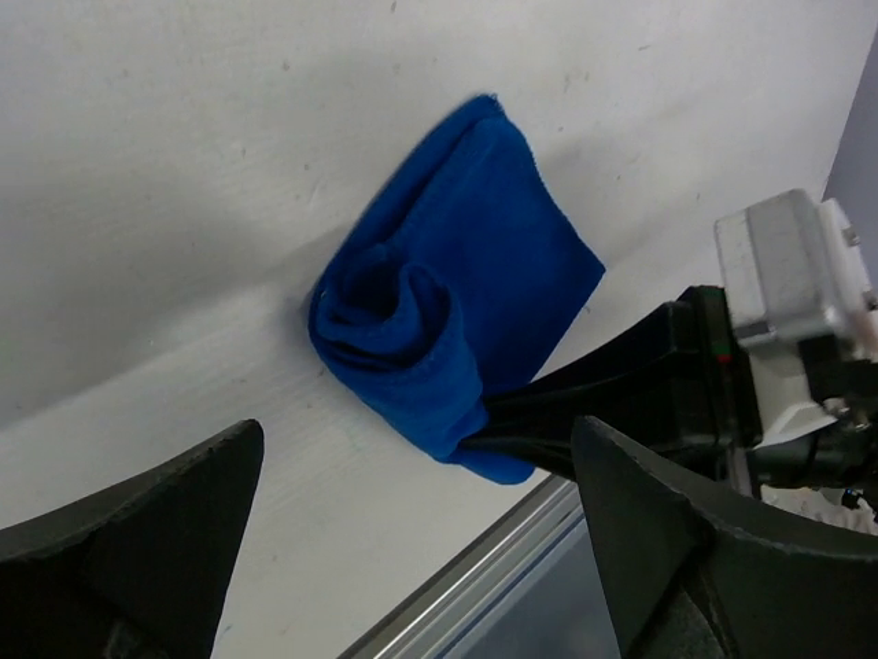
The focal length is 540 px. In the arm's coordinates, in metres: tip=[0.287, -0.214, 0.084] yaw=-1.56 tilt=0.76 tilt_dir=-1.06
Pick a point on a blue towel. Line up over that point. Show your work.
Blue towel: at (461, 278)
Spot straight below the gripper: (306, 333)
Error right in the image ≈ 0.079 m
Error up in the image ≈ -0.002 m
Image right, in the arm's axes = (cos(yaw), sin(yaw)) = (cos(-1.56), sin(-1.56)) = (0.011, -1.000)
Image up, in the arm's axes = (-sin(yaw), cos(yaw)) = (1.000, 0.011)
Move = error right × image right + error up × image up = 0.079 × (0.011, -1.000) + (-0.002) × (1.000, 0.011) = (-0.001, -0.079) m
New position = tip + move = (0.287, -0.214) + (-0.001, -0.079) = (0.286, -0.293) m
Length of the move = √((-0.001)² + (-0.079)²) = 0.079 m
Lined up before moving (within 0.02 m)? 0.079 ≥ 0.02, so no
